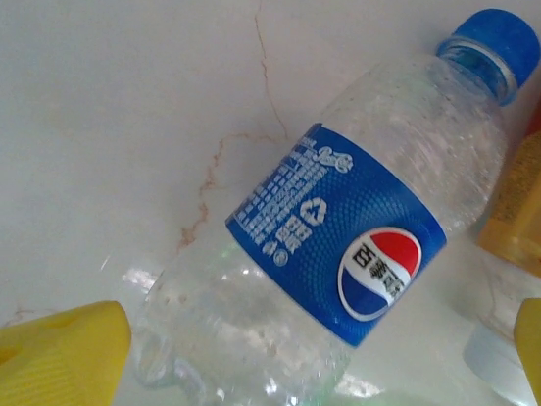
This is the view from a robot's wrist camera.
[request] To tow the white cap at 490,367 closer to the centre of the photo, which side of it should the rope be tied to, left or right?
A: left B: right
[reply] A
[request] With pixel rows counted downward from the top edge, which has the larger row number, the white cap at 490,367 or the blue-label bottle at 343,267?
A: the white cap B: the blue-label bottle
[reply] A
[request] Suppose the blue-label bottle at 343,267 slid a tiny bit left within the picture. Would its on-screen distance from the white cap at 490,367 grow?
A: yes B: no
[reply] A
